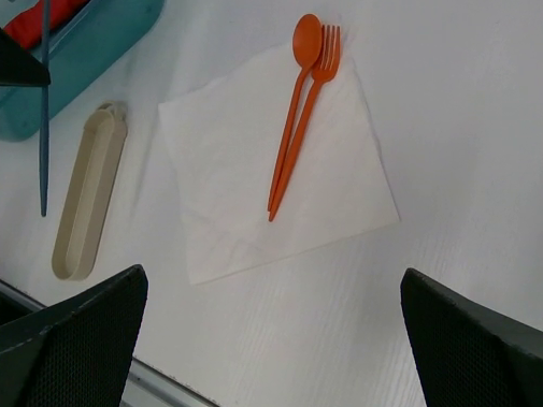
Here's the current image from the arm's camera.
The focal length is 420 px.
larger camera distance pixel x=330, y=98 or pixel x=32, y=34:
pixel x=32, y=34
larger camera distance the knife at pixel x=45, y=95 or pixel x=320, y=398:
the knife at pixel x=45, y=95
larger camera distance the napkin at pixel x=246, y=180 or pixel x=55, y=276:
pixel x=55, y=276
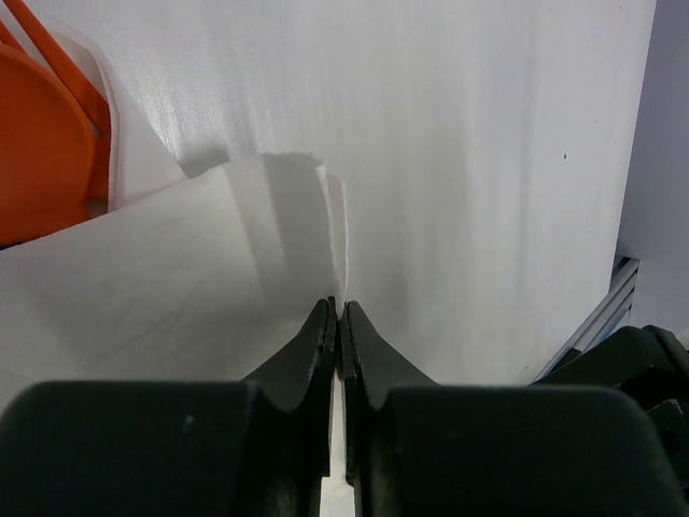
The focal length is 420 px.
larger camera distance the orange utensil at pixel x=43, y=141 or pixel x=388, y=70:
pixel x=388, y=70
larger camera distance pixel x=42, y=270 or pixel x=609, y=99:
pixel x=609, y=99
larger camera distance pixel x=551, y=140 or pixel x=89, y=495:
pixel x=551, y=140
